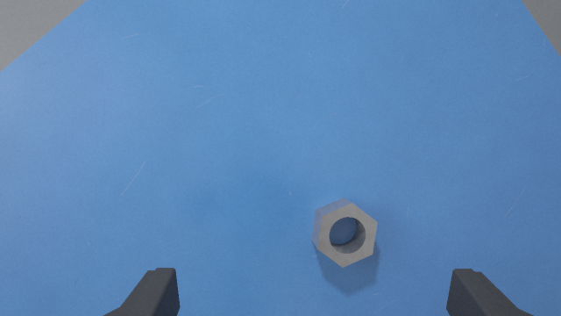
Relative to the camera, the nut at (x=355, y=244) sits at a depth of 20 centimeters.
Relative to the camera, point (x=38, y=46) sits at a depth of 19 centimeters.
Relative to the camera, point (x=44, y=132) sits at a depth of 19 centimeters.
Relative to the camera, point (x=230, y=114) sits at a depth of 20 centimeters.
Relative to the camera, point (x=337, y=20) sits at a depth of 20 centimeters.
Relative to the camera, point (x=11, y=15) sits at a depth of 19 centimeters.
